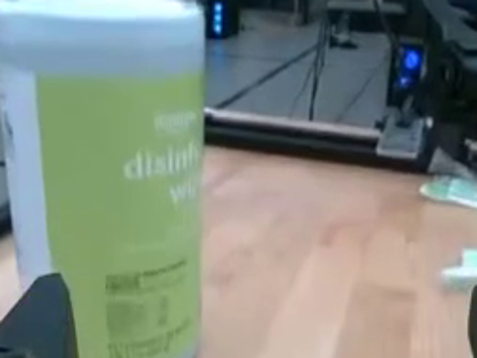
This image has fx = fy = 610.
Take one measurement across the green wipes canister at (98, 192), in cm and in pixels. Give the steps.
Physical size: about 9.6 cm
Edges: (10, 192), (198, 192)
Size in the image = 198 - 10 = 188 px
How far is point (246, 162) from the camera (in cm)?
74.3
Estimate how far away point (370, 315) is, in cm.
44.4
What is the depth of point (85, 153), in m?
0.29
